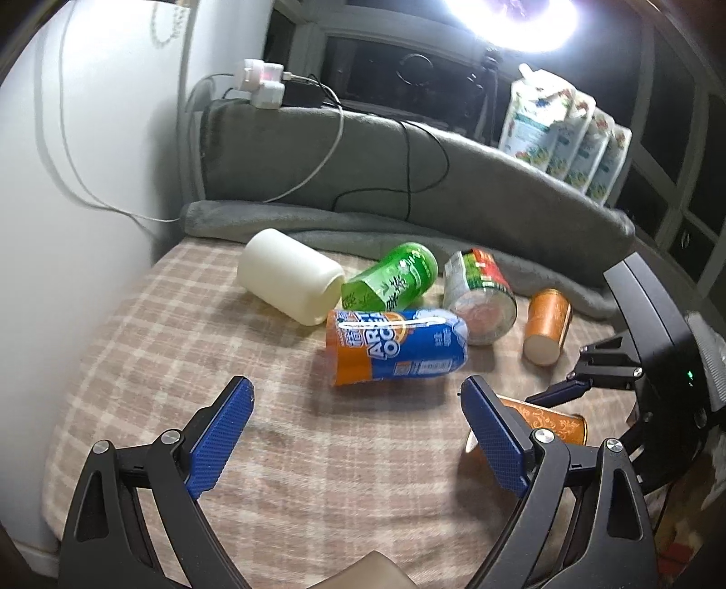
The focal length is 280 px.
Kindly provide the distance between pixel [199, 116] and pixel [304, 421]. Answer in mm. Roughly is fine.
~433 mm

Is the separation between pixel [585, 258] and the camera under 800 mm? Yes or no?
yes

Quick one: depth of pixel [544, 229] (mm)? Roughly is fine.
~383 mm

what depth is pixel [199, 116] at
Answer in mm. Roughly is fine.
~301 mm

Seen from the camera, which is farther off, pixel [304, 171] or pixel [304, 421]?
pixel [304, 171]

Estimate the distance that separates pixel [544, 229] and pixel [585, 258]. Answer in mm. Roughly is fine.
~132 mm

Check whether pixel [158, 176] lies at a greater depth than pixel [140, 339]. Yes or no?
yes

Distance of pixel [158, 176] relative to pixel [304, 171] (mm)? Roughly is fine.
~236 mm

